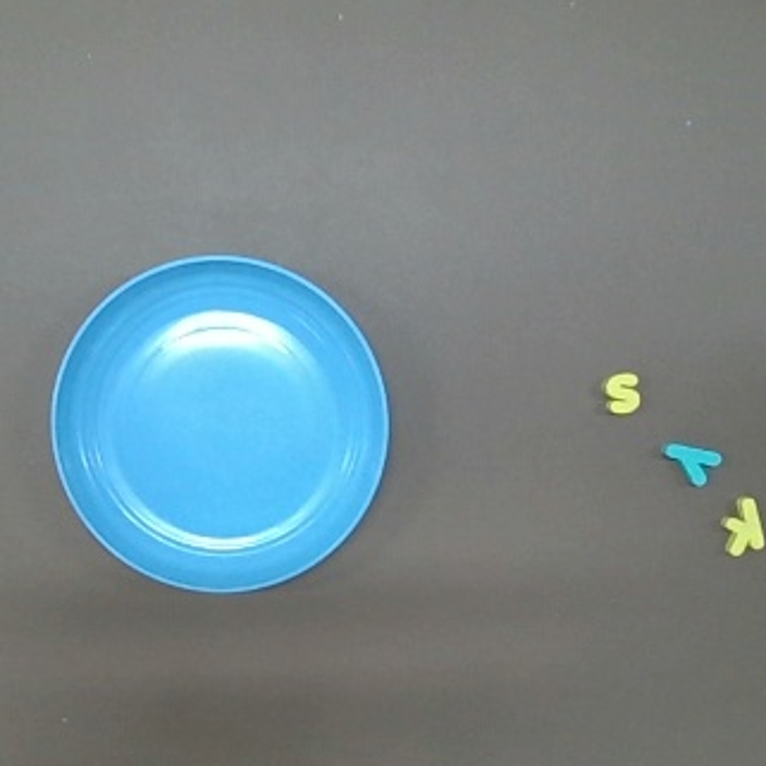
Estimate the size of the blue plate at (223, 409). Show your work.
Physical span ≈ 19.7 cm
Edges: (220, 256), (220, 590)
Span in the image = 590 − 256 = 334 px
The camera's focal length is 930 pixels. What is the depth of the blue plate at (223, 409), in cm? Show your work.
Distance = focal length × physical span / span in the image = 930 × 19.7 / 334 = 54.9 cm
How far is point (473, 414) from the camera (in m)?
0.566
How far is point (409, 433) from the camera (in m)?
0.568
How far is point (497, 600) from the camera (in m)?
0.577
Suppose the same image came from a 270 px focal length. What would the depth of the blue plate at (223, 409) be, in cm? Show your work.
Distance = focal length × physical span / span in the image = 270 × 19.7 / 334 = 15.9 cm
